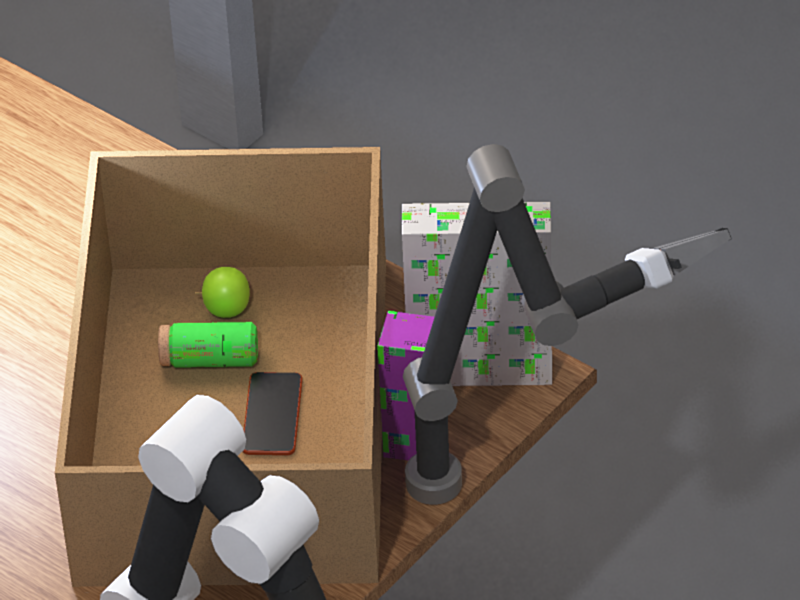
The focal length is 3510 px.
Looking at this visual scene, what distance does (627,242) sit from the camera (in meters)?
5.889

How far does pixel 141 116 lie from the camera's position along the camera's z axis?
615.7 centimetres

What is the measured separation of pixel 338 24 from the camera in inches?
248.64

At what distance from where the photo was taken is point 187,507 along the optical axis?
4.113m

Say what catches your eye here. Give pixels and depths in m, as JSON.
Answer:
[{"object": "phone", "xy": [272, 413], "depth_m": 4.767}]

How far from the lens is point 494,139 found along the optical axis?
19.957ft

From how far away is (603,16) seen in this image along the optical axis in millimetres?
6306

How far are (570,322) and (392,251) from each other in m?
1.516

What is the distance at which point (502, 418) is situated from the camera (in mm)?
4761

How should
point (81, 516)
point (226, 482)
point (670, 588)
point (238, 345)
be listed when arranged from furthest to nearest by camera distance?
point (670, 588), point (238, 345), point (81, 516), point (226, 482)

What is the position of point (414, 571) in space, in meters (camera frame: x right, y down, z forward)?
(0.022, 0.417, 5.390)

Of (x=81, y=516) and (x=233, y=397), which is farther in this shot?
(x=233, y=397)

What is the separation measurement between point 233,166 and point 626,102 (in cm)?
144.6

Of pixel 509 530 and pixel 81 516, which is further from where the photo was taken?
pixel 509 530

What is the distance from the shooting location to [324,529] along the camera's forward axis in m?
4.488

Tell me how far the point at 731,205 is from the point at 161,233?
4.430ft

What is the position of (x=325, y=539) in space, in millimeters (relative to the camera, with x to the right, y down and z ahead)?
(-96, 307, 4502)

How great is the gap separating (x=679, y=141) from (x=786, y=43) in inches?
12.75
